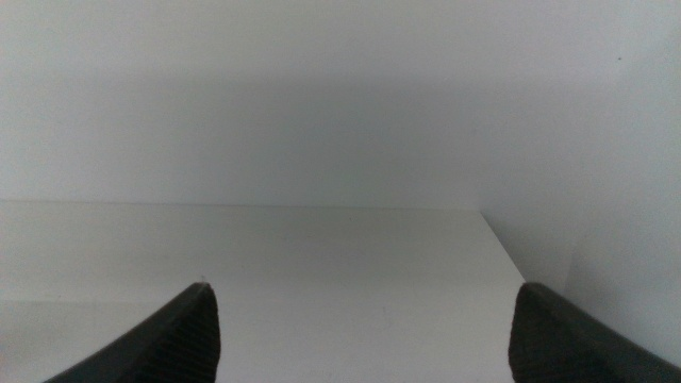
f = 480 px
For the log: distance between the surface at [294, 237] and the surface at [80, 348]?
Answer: ~10.1 in
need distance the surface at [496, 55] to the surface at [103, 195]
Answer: ~21.7 in
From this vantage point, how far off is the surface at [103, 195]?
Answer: 26.3 in or so.
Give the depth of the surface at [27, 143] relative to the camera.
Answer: Approximately 25.0 in.
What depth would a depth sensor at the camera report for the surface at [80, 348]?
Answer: It's about 15.3 in away.
